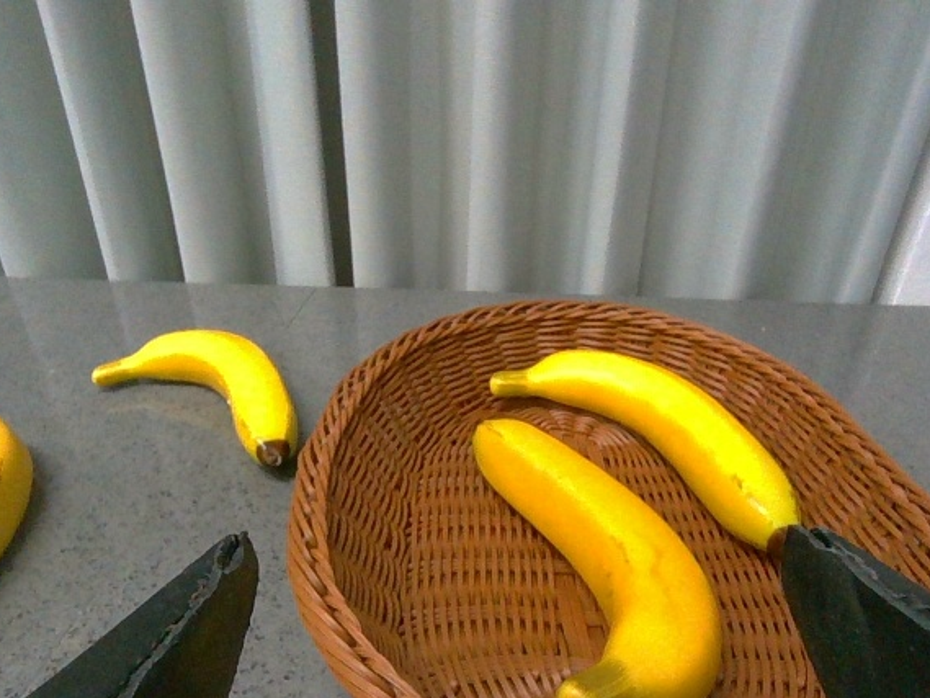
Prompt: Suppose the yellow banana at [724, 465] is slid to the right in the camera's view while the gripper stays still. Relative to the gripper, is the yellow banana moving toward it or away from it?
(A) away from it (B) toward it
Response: (A) away from it

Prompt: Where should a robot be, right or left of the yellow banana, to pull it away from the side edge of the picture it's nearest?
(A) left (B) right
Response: (A) left

